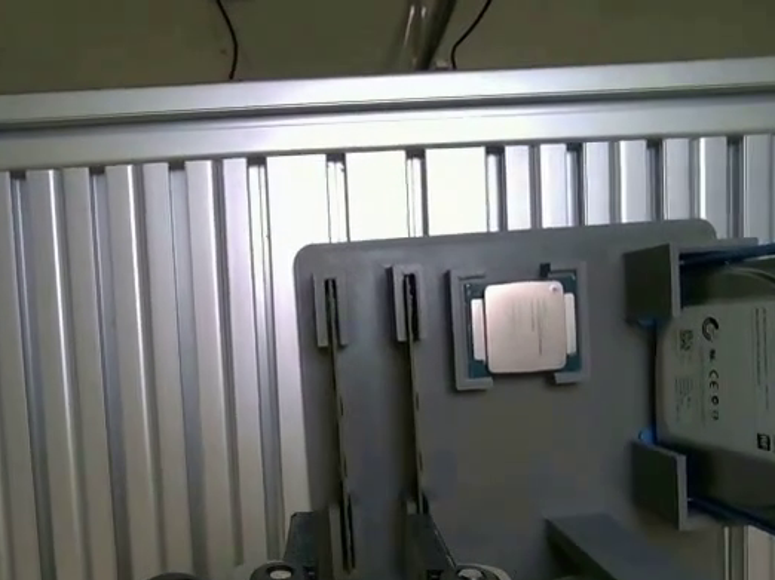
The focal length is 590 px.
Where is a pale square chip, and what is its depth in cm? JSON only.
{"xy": [527, 319], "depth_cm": 27.2}
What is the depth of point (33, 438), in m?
0.300
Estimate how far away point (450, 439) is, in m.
0.288
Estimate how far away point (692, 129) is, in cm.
28.9
